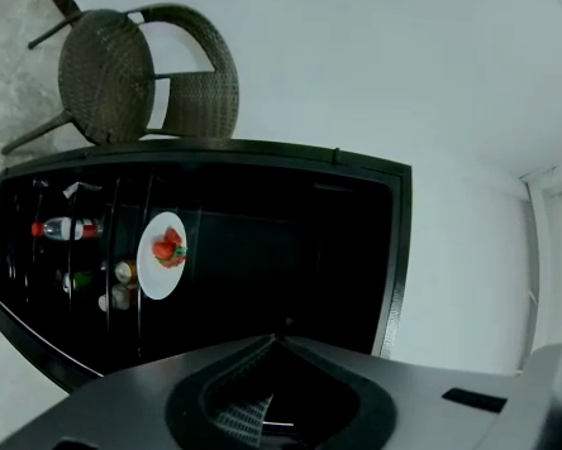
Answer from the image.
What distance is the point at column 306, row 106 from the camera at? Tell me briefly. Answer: 76.9 cm, roughly.
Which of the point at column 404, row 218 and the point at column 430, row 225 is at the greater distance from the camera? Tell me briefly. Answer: I think the point at column 430, row 225.
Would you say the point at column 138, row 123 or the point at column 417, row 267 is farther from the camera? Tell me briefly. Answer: The point at column 417, row 267, I'd say.
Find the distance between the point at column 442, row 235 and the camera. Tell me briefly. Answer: It's 78.3 cm away.
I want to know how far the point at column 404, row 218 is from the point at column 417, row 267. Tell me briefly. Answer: About 72.7 cm apart.
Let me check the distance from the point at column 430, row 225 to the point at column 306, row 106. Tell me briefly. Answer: About 78.4 cm.
